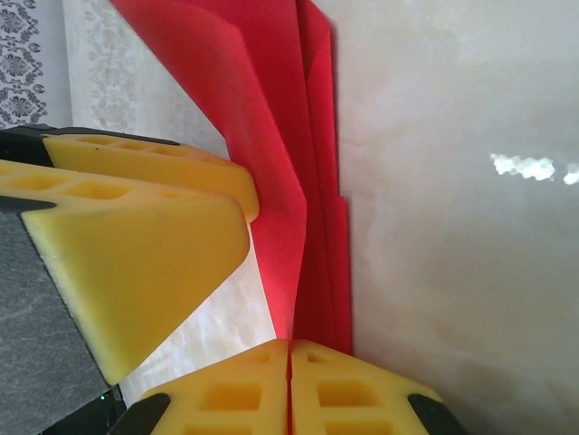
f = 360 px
- how far should the hand go to the side and up or down to be in front of the red paper at pixel (x=250, y=59)
(in centimetres)
- Left by 1.0 centimetres / up by 7.0 centimetres
- What is the forward (approach-axis) distance from the jaw tips to the red paper at pixel (x=250, y=59) in centimetres?
- 2.2 centimetres
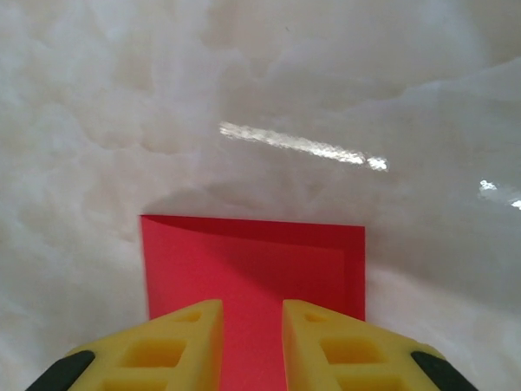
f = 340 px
- What is the forward (approach-axis) distance from the jaw tips to the red paper at pixel (x=252, y=264) in centimetres?
- 3.4 centimetres
